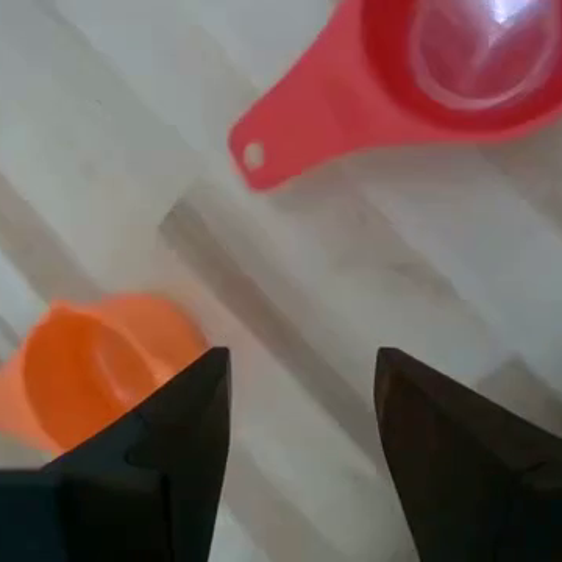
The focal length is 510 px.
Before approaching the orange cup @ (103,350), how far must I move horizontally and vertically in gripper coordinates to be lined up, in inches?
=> left: 3.8 inches and down: 3.1 inches
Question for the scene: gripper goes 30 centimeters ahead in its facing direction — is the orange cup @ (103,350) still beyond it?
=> no
